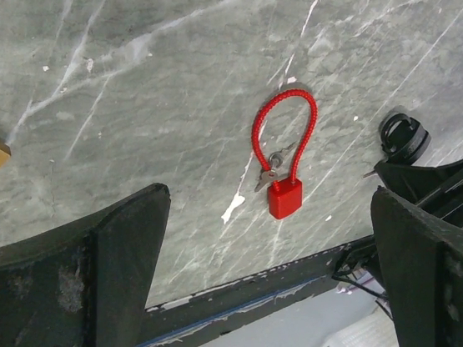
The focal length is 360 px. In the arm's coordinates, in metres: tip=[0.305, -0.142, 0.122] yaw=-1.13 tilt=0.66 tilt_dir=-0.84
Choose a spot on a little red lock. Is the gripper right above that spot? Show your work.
Little red lock: pixel (285, 197)
Where the gripper would land: (162, 78)
Offset right in the picture ≈ 0.085 m
Offset up in the picture ≈ -0.148 m
Picture right, in the arm's axes = (cos(yaw), sin(yaw)) = (cos(-1.13), sin(-1.13)) = (0.427, -0.904)
Picture up, in the arm's axes = (-sin(yaw), cos(yaw)) = (0.904, 0.427)
Move = offset right · picture right + offset up · picture up = 0.085 · (0.427, -0.904) + (-0.148) · (0.904, 0.427) = (-0.097, -0.140) m
Goal = tip + move = (0.305, -0.142) + (-0.097, -0.140) = (0.208, -0.282) m
Distance to move = √((-0.097)² + (-0.140)²) = 0.170 m
Lined up (within 0.02 m)? 0.170 ≥ 0.02, so no
